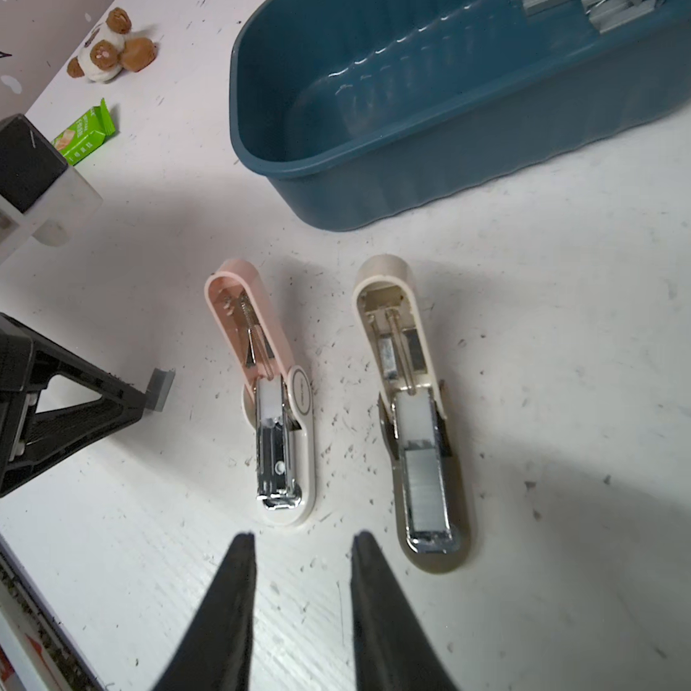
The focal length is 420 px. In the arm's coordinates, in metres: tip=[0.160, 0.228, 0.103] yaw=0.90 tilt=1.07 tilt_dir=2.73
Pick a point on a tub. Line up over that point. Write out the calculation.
Tub: at (448, 168)
Where the gripper would land: (397, 563)
Error right in the image ~ 0.053 m
Error up in the image ~ 0.154 m
Image right, in the arm's axes = (cos(yaw), sin(yaw)) = (cos(0.90), sin(0.90)) = (0.622, 0.783)
Image up, in the arm's axes = (-sin(yaw), cos(yaw)) = (-0.783, 0.622)
Move = error right * image right + error up * image up = 0.053 * (0.622, 0.783) + 0.154 * (-0.783, 0.622) = (-0.088, 0.137) m
Goal = tip + move = (0.160, 0.228) + (-0.088, 0.137) = (0.072, 0.365) m
Length of the move = sqrt((-0.088)**2 + 0.137**2) = 0.163 m
Lined up already (within 0.02 m)? 0.163 >= 0.02, so no
